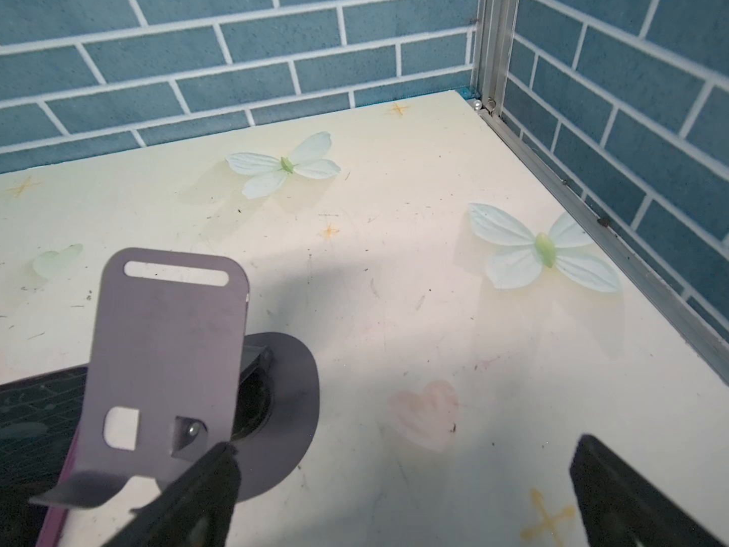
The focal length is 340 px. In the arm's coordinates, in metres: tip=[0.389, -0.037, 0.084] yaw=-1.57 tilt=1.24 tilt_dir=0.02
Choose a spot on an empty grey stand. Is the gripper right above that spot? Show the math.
Empty grey stand: pixel (170, 343)
Going straight down, the gripper lands at: (405, 512)
Error right in the image ≈ -0.084 m
Error up in the image ≈ 0.038 m
Image right, in the arm's axes = (cos(yaw), sin(yaw)) = (cos(-1.57), sin(-1.57)) = (0.001, -1.000)
Image up, in the arm's axes = (-sin(yaw), cos(yaw)) = (1.000, 0.001)
Move = error right × image right + error up × image up = -0.084 × (0.001, -1.000) + 0.038 × (1.000, 0.001) = (0.038, 0.084) m
Target = tip + move = (0.389, -0.037) + (0.038, 0.084) = (0.427, 0.047) m
Distance to move = √(0.038² + 0.084²) = 0.092 m
Lined up (within 0.02 m)? 0.092 ≥ 0.02, so no
